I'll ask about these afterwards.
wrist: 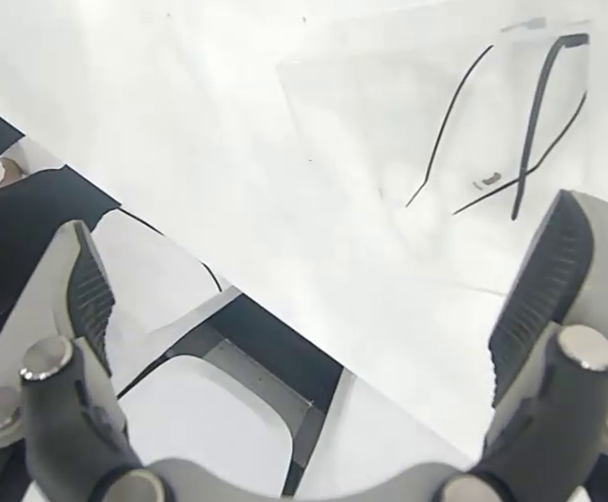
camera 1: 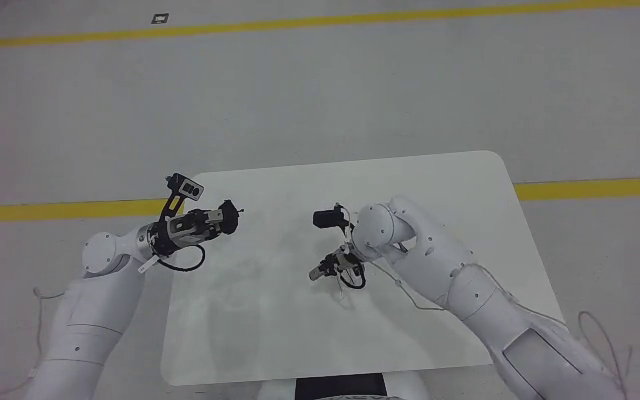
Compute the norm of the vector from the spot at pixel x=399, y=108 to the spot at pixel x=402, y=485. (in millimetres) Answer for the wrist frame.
145
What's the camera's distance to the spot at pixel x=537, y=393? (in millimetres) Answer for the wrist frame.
74
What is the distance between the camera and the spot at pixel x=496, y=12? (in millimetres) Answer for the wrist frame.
134
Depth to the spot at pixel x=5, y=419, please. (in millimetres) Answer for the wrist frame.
80
